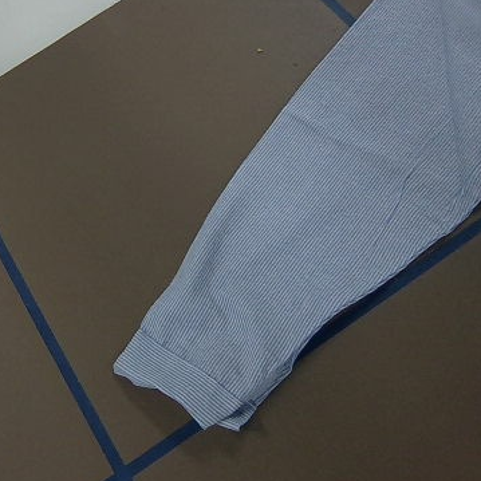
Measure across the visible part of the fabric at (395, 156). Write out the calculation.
Real size ≈ 18.5 cm
Opposite edges: (309, 79), (463, 218)
Apparent size = sqrt((463 - 309)^2 + (218 - 79)^2) = 207 px
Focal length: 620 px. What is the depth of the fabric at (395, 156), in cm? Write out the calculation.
Distance from the camera = focal length * real size / apparent size = 620 * 18.5 / 207 = 55.4 cm
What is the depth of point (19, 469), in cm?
50.3
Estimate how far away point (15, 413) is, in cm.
52.1
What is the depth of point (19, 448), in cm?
51.0
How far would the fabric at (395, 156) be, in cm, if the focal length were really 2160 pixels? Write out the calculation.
Distance from the camera = focal length * real size / apparent size = 2160 * 18.5 / 207 = 193.0 cm
